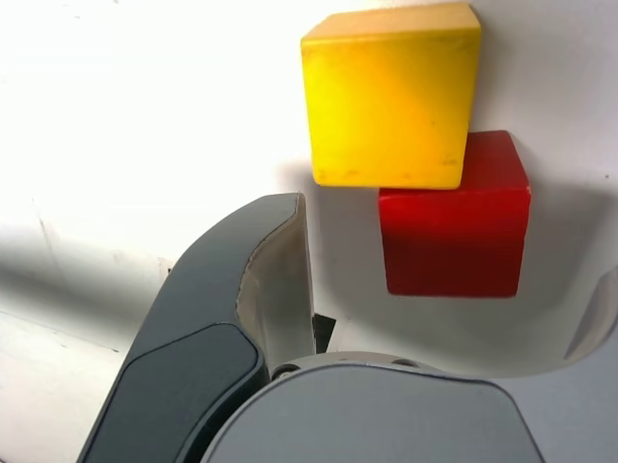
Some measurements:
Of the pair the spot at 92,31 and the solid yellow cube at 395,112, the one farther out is the spot at 92,31.
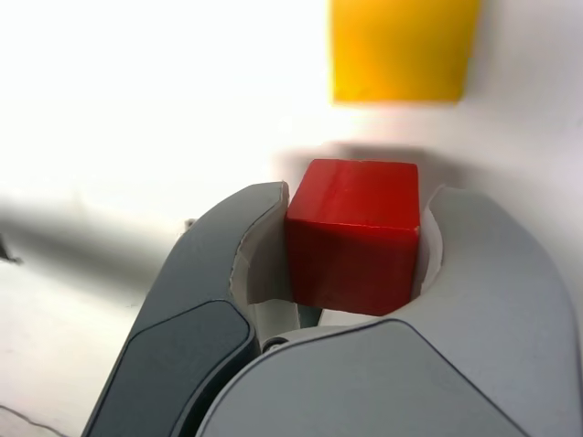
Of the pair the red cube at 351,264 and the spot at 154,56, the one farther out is the spot at 154,56.
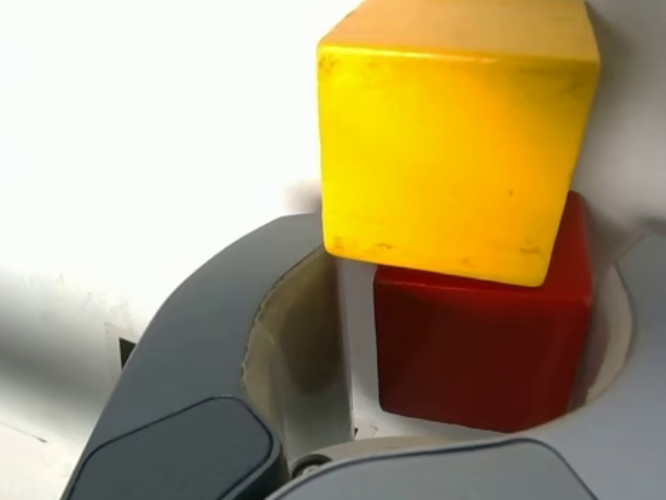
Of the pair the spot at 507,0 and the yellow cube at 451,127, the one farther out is the spot at 507,0.
